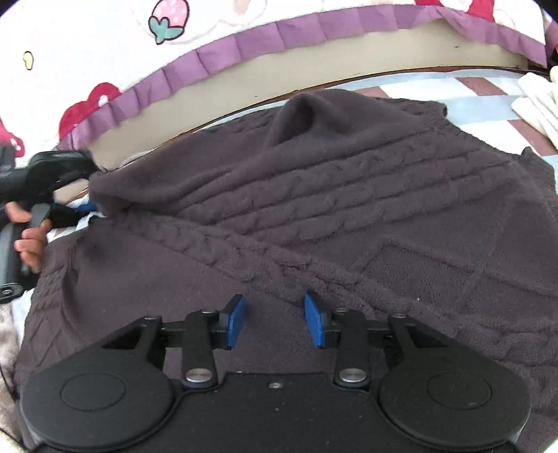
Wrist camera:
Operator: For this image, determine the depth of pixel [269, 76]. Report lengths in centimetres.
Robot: Roughly 32.3 cm.
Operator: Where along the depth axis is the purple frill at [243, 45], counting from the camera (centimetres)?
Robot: Looks like 27.5 cm.
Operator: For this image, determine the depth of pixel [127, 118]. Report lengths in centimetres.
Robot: The camera is 34.2 cm from pixel [127, 118].
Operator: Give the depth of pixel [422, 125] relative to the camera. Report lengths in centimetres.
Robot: 20.4 cm from the camera.
